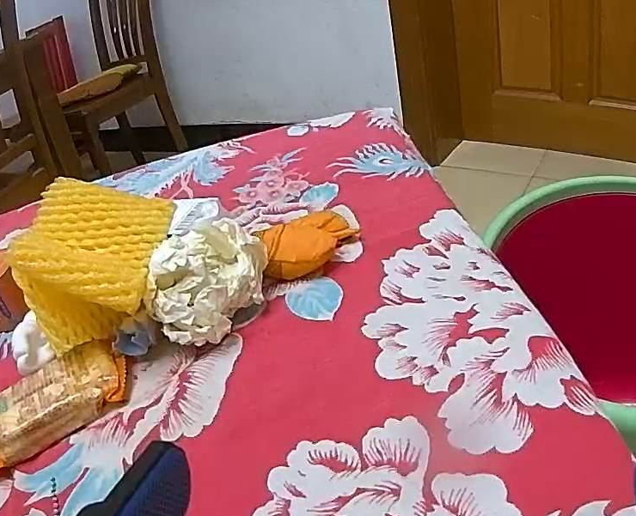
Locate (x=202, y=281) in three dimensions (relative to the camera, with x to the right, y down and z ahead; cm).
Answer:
(-5.9, 1.1, 26.2)

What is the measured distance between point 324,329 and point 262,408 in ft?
0.18

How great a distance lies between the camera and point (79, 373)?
257 mm

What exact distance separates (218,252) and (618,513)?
0.22 m

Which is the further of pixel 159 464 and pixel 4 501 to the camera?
pixel 4 501

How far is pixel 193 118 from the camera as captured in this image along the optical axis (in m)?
2.09

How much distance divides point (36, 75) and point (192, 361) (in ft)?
4.50

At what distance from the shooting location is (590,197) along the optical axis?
373mm

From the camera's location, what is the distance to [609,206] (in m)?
0.37

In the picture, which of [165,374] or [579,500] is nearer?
[579,500]

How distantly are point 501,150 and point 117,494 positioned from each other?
171.6cm

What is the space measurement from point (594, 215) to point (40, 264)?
1.265 ft

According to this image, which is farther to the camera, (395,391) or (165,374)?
(165,374)

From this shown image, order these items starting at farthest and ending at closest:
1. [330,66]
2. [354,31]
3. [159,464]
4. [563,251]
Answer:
[330,66], [354,31], [563,251], [159,464]

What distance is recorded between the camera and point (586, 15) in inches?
50.07

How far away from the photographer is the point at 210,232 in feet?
0.90

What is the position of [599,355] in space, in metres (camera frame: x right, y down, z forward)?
(0.266, 0.091, 0.446)

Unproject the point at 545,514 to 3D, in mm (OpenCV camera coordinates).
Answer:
(78, 92, 159)

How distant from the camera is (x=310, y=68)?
167.6 centimetres

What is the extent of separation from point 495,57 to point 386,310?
1.49m

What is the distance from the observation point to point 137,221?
281 mm

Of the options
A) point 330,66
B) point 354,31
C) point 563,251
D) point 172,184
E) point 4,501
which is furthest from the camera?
point 330,66

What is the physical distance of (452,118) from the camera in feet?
5.41
